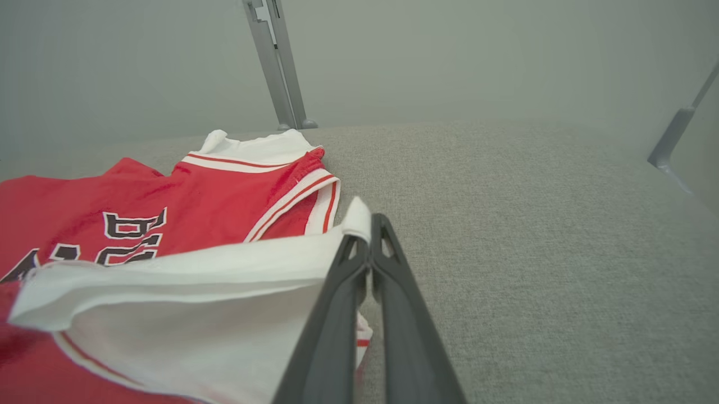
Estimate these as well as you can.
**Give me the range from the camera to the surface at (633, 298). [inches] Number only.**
6.6

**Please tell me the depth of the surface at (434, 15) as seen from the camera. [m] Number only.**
0.553

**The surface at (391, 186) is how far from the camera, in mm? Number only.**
264

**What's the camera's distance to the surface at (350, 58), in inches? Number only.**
24.3

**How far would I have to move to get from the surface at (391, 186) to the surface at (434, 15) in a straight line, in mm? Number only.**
479

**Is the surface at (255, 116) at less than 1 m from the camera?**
Yes.

